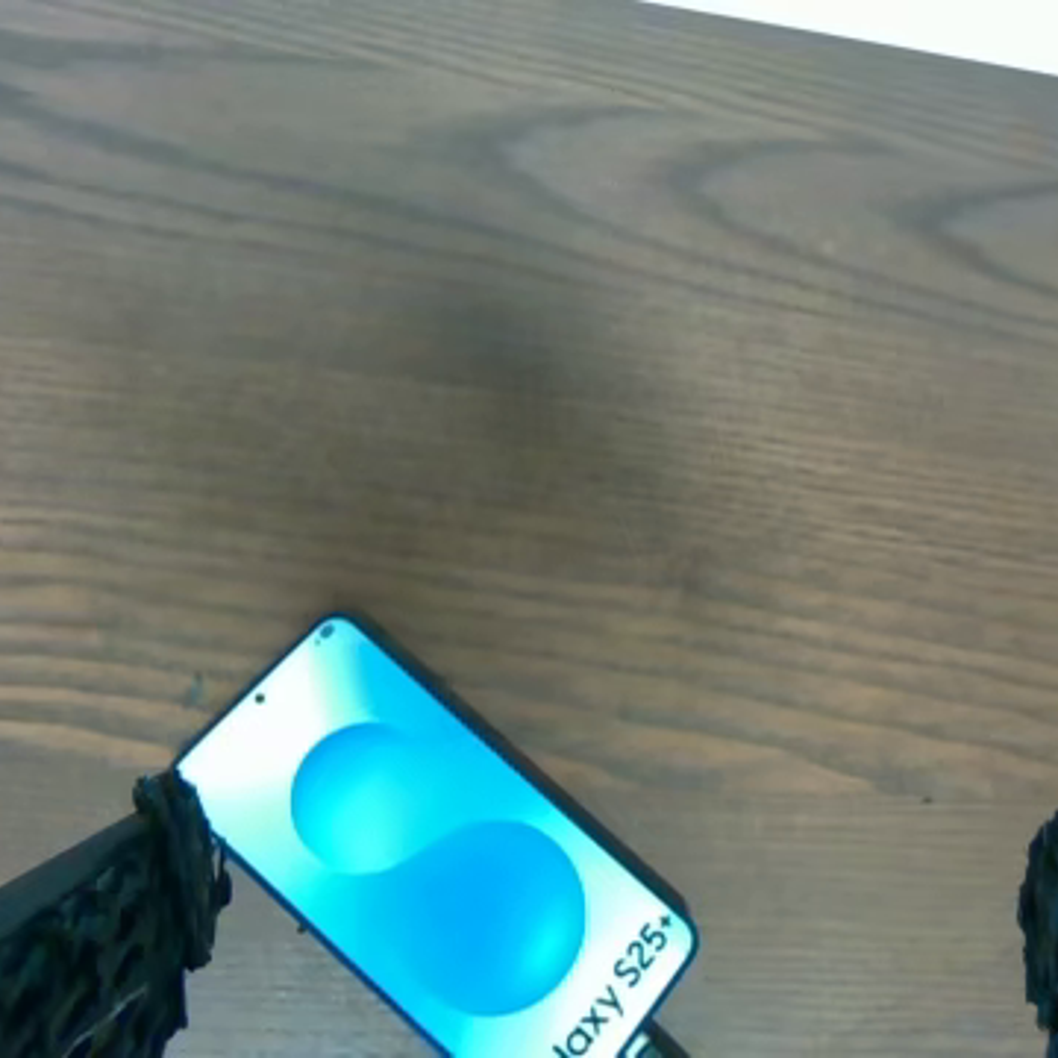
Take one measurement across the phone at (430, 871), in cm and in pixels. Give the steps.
True size ≈ 7.7 cm
Edge pixels: (347, 962), (530, 763)
Apparent size = √((530 - 347)² + (962 - 763)²) = 270 px
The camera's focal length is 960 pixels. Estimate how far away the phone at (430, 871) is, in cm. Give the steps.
Depth = focal length × true size / apparent size = 960 × 7.7 / 270 = 27.4 cm
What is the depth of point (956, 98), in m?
0.46
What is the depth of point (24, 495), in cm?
31.1
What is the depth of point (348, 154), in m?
0.38
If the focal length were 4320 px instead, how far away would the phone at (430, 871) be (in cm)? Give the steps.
Depth = focal length × true size / apparent size = 4320 × 7.7 / 270 = 123.2 cm
